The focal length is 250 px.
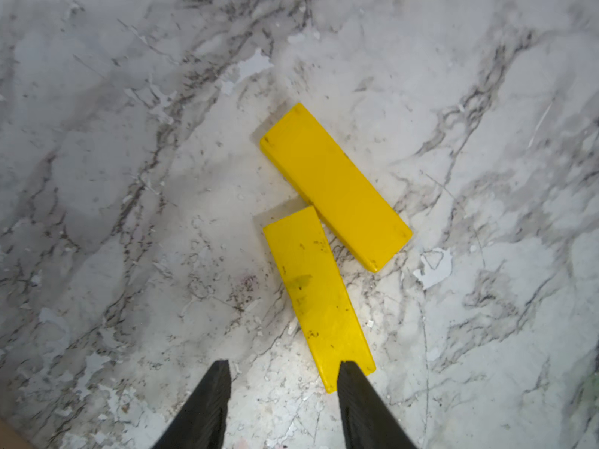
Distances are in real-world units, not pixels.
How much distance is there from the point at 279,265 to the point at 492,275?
134 millimetres

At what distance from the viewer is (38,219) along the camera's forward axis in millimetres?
132

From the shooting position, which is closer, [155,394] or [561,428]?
[155,394]

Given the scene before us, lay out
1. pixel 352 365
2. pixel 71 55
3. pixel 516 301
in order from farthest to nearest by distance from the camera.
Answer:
1. pixel 516 301
2. pixel 71 55
3. pixel 352 365

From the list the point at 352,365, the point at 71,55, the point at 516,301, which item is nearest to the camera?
the point at 352,365

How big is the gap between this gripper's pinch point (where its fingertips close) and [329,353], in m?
0.049

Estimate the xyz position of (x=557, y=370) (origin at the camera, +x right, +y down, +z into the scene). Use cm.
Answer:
(16.2, 8.7, 16.9)

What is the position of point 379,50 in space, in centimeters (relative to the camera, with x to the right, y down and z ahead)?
(4.8, -9.8, 15.8)

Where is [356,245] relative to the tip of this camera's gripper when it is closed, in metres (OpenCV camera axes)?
(0.038, -0.041, 0.045)

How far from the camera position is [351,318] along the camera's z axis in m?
0.138

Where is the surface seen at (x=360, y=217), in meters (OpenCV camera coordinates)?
(0.033, -0.003, 0.139)

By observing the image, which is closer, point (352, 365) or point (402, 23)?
point (352, 365)

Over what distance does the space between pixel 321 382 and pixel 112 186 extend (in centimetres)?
16.4

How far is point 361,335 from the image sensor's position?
0.455 feet

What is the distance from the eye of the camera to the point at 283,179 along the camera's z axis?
149 mm

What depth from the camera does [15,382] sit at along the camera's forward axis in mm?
130

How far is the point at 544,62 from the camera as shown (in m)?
0.171

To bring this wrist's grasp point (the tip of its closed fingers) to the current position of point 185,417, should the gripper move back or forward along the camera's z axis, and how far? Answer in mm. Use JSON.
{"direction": "back", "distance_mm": 31}

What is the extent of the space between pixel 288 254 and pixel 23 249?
0.494 feet

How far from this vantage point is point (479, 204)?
16.5 centimetres

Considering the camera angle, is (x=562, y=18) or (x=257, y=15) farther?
(x=562, y=18)

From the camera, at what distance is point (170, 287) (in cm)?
14.1

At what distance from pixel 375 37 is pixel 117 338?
227mm

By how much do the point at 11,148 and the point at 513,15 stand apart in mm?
308

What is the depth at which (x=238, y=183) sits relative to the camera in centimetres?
14.6

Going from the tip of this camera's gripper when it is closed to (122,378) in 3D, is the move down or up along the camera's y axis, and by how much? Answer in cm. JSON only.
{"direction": "down", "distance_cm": 3.2}

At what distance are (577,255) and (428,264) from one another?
0.098 meters
